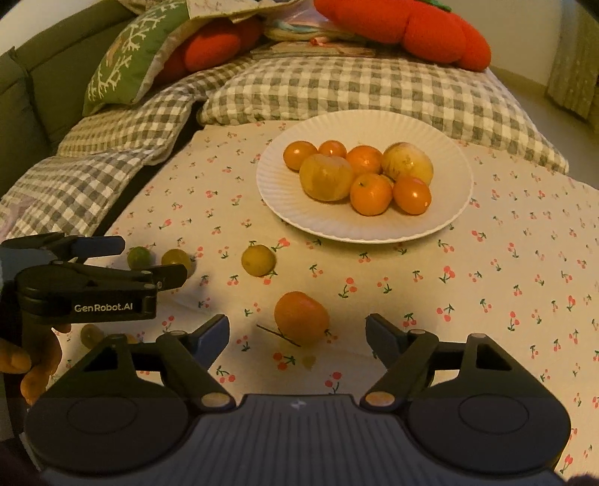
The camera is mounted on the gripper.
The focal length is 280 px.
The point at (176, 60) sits 45.5 cm from the camera.
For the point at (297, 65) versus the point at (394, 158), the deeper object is the point at (297, 65).
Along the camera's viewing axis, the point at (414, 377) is 6.4 cm out.
